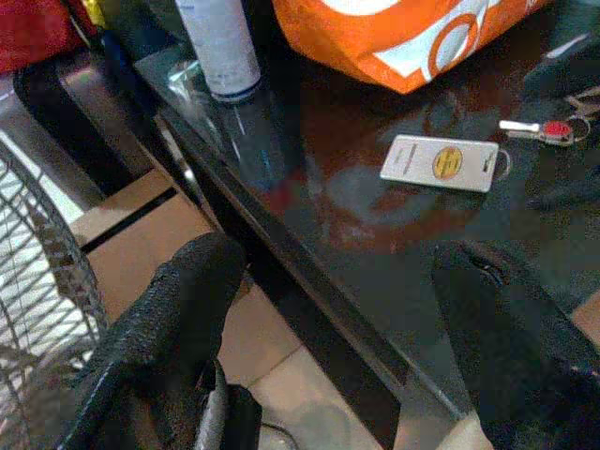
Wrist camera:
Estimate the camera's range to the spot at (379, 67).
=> 323 millimetres
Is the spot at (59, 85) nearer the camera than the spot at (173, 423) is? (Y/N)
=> N
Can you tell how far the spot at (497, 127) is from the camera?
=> 308 millimetres
